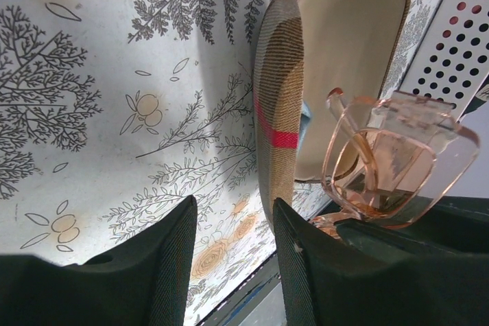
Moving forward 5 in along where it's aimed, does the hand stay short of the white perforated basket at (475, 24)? Yes.
